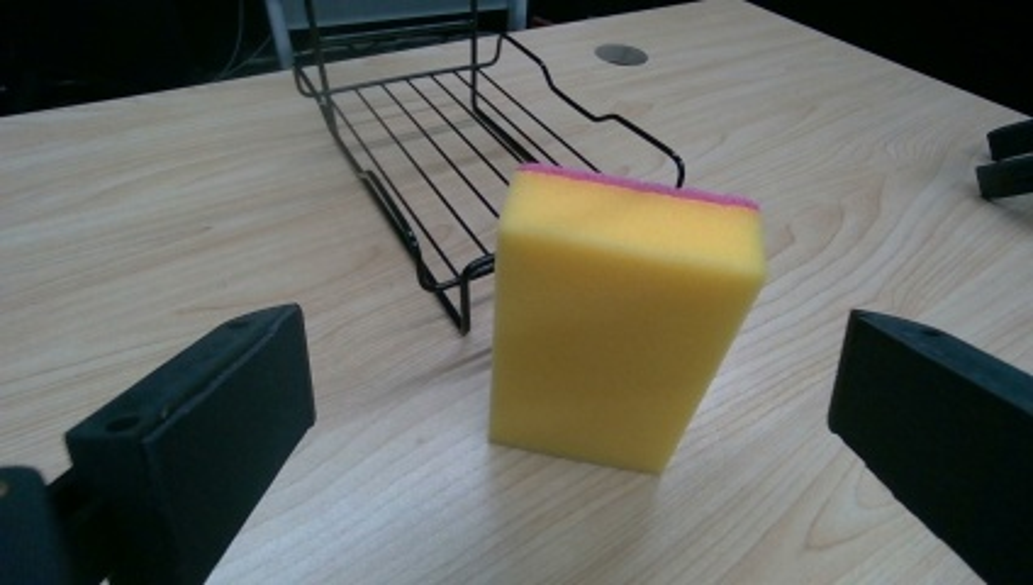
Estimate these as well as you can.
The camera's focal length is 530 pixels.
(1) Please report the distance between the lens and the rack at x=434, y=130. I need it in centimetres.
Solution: Close to 37.3 cm.
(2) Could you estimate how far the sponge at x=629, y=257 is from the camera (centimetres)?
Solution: Roughly 13.5 cm.
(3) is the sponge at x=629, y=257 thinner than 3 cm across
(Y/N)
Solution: N
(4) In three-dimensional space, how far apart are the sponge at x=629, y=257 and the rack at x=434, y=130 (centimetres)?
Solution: Best guess: 27.5 cm.
